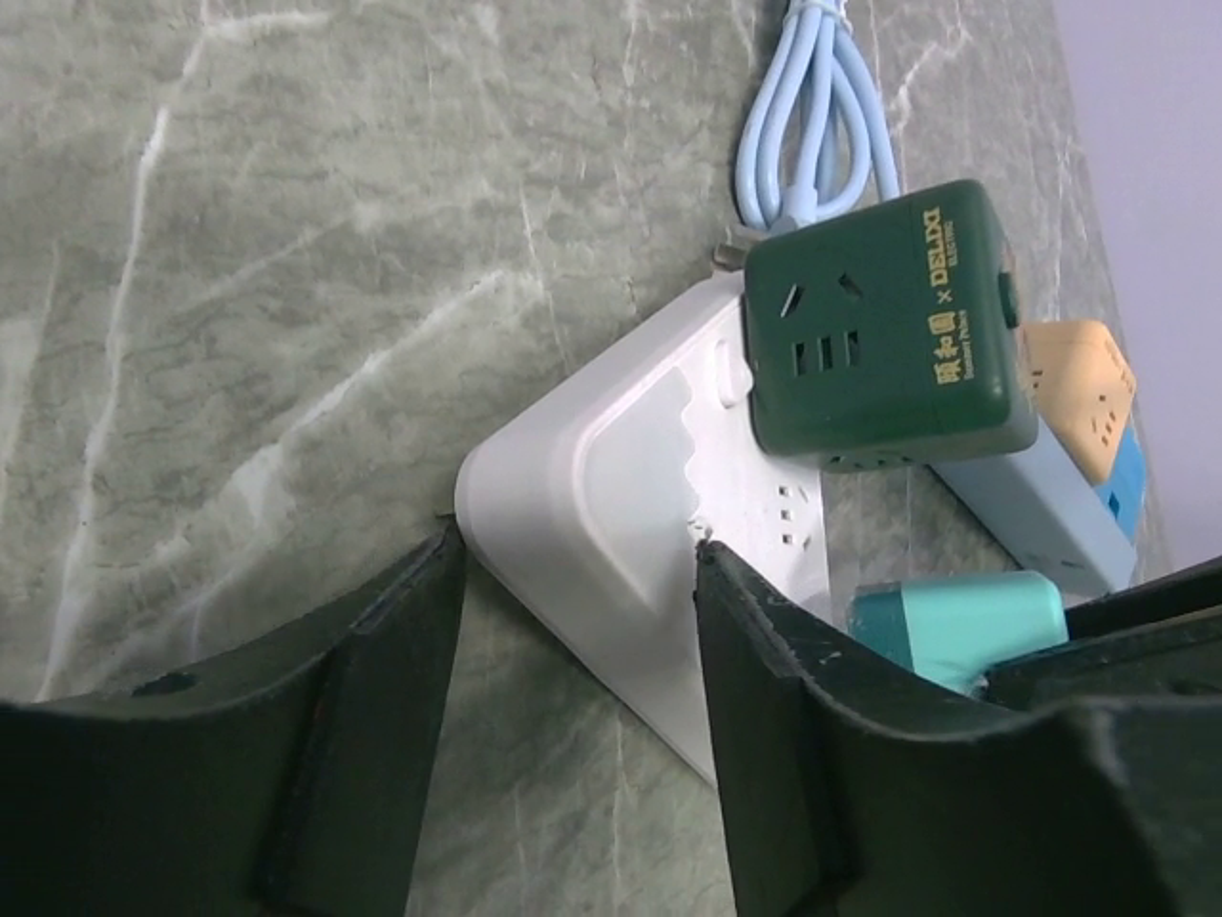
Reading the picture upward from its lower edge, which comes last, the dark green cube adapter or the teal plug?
the dark green cube adapter
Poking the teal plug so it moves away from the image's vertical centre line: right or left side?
left
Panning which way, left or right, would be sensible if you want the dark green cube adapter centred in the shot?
right
